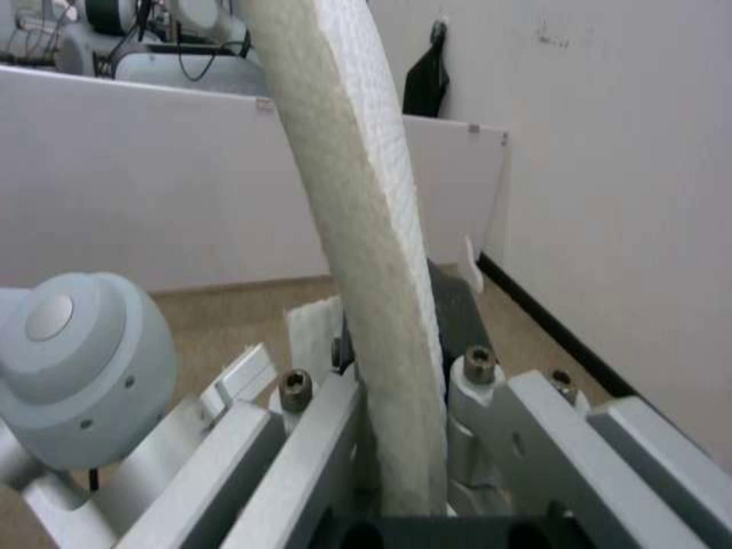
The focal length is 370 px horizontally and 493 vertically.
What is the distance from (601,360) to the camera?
109.2 centimetres

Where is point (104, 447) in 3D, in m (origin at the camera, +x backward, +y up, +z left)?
(-0.235, -0.082, 0.169)

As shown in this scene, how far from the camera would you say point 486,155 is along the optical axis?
4.301ft

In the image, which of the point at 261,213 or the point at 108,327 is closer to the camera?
the point at 108,327

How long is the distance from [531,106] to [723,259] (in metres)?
0.634

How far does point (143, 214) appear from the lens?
3.004 feet

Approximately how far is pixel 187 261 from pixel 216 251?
3.09 inches

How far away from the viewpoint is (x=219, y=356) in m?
0.907

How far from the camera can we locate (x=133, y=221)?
0.911 m

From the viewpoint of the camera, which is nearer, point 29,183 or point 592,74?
point 29,183

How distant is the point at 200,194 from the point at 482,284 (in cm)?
96.4

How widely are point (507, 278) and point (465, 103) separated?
1.882 feet

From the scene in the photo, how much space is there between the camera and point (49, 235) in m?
0.847

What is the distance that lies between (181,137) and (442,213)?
84.0cm

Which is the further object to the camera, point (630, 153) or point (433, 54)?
point (433, 54)

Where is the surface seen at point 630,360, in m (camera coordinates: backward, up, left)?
(-1.023, -0.176, -0.734)

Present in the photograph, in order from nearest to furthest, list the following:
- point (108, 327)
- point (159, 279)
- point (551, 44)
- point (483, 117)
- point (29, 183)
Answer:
point (108, 327) → point (29, 183) → point (159, 279) → point (551, 44) → point (483, 117)

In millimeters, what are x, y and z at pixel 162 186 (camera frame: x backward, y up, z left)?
(-911, 167, 508)

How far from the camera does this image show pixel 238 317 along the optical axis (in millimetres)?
1024

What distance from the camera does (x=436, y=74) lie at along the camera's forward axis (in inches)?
63.07

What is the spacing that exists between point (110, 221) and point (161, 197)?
0.396ft

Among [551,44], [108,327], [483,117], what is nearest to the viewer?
[108,327]

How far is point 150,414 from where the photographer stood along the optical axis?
0.813 feet
